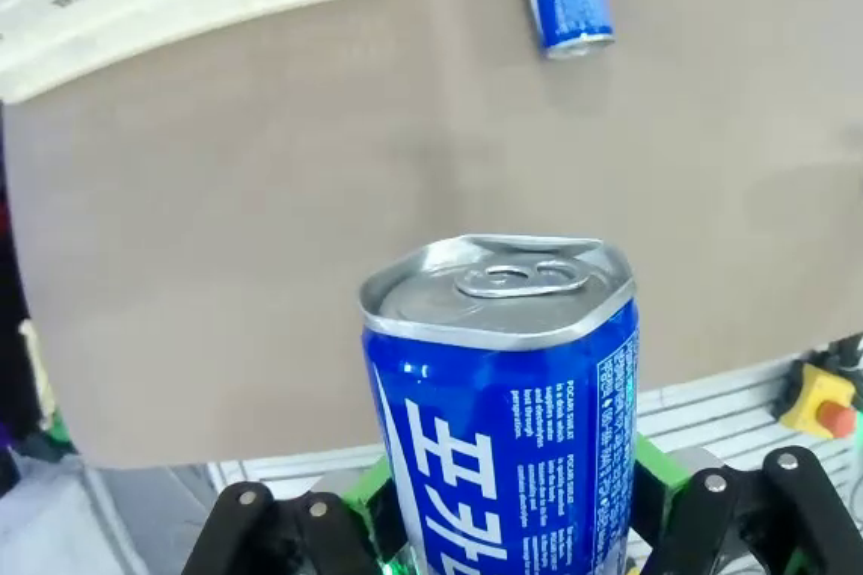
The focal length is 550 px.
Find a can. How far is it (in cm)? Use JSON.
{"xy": [506, 429], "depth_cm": 8.5}
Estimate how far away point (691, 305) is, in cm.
42.8
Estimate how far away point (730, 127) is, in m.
0.408
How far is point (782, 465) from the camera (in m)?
0.102
